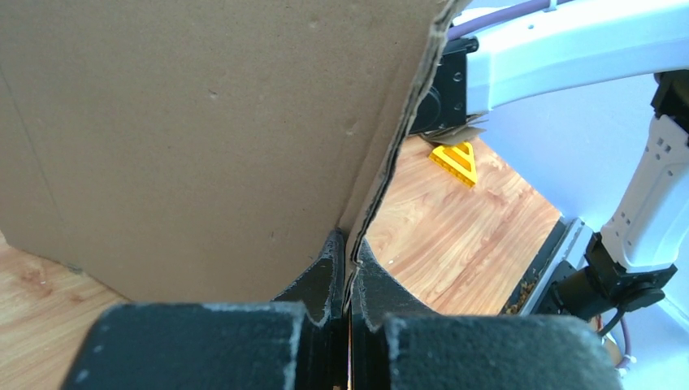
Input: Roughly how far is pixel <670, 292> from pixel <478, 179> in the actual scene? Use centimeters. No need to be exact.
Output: 44 cm.
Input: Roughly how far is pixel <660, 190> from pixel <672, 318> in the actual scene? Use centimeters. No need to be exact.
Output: 47 cm.
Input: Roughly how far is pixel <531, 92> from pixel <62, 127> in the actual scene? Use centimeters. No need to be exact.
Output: 28 cm.
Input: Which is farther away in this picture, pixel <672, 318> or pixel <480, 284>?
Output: Pixel <672, 318>.
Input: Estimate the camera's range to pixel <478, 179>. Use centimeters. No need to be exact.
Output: 66 cm.
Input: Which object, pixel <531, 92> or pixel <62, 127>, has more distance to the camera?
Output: Pixel <531, 92>.
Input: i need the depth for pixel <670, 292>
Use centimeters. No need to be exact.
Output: 67 cm.
